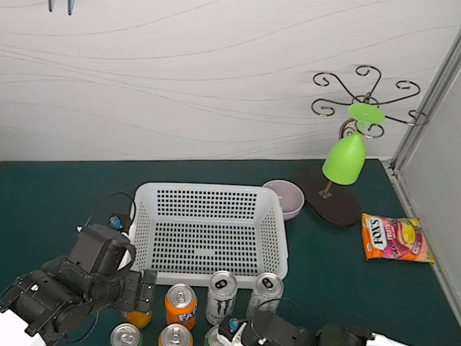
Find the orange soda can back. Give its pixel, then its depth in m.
(176, 340), 0.789 m
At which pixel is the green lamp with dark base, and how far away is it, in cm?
(338, 203), 114.0 cm
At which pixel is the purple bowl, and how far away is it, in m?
(291, 196), 1.121 m
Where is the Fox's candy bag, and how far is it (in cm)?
(384, 238), 104.6 cm
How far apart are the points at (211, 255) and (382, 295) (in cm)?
40.7
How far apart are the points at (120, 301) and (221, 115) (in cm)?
69.0
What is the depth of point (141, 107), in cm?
114.3
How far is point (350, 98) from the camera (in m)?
0.94
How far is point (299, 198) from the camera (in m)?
1.10
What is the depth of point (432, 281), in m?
1.03
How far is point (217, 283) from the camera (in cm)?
83.1
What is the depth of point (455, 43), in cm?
99.3
